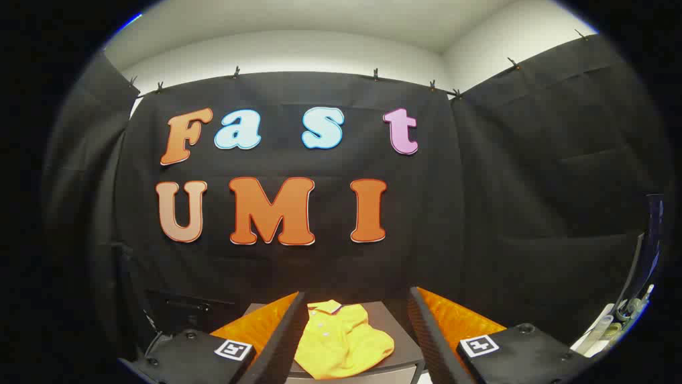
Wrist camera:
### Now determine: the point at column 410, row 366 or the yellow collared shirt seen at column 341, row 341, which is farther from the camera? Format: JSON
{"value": "yellow collared shirt seen at column 341, row 341"}

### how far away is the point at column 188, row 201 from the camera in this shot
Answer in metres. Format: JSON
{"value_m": 0.886}

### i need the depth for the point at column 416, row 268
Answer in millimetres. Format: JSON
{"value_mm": 984}

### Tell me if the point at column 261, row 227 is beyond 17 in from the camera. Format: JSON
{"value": true}

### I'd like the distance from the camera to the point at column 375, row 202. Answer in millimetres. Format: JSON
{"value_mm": 1023}

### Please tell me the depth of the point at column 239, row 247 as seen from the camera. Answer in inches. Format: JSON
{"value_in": 34.7}

